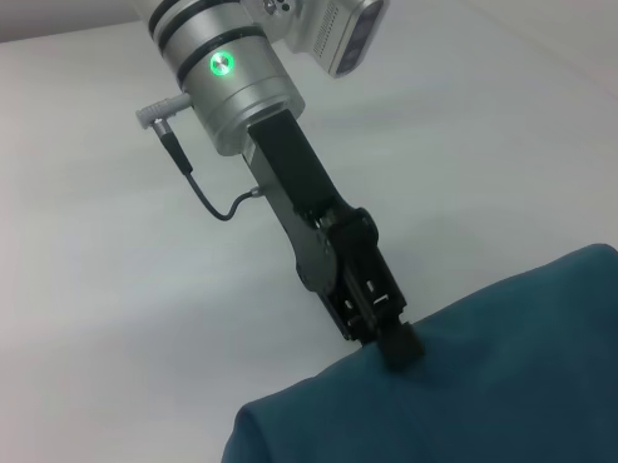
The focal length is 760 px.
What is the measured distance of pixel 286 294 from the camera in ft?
1.633

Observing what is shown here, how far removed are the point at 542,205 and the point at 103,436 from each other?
346 mm

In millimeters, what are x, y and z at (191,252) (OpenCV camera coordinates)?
(-84, 15, 537)

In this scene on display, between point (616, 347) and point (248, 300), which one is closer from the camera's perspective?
point (616, 347)

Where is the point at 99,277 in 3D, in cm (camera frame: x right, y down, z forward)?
(-14.3, 3.1, 51.8)

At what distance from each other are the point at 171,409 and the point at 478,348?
17.2cm

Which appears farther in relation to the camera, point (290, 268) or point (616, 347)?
point (290, 268)

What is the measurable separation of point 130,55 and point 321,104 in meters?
0.236

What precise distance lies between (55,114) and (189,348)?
1.137 feet

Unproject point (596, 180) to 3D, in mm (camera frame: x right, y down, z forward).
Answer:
(218, -39, 588)

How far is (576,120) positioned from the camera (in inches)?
26.06

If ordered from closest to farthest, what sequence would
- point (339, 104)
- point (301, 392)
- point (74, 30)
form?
point (301, 392), point (339, 104), point (74, 30)

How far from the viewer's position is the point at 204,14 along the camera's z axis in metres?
0.394

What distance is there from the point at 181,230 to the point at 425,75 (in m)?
0.320

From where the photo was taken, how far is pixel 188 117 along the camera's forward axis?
0.693 metres

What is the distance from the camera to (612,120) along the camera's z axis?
2.164 ft

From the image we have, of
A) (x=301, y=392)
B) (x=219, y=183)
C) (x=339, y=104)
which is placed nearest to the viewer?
(x=301, y=392)

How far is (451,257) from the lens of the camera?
1.707 feet

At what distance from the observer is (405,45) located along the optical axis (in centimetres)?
80.2

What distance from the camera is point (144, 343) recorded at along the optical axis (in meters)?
0.468

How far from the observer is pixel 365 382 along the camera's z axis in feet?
1.237

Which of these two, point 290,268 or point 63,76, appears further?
point 63,76

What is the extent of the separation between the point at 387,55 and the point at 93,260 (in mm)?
400
